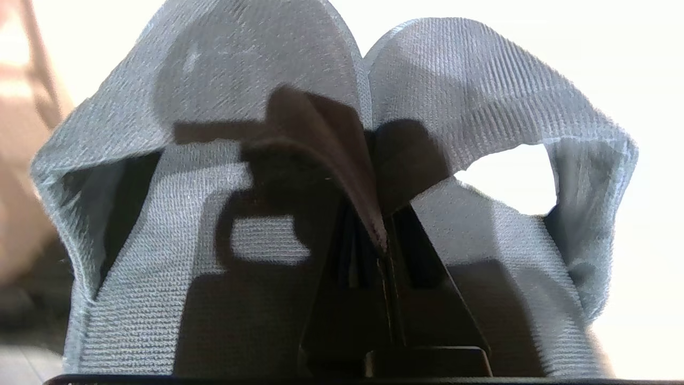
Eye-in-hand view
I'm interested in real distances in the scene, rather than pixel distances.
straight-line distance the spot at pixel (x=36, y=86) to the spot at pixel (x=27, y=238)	22.0 cm
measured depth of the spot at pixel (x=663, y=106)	40.2 cm
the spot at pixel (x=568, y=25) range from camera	38.1 cm
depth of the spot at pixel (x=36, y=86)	42.5 cm
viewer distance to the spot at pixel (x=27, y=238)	48.9 cm
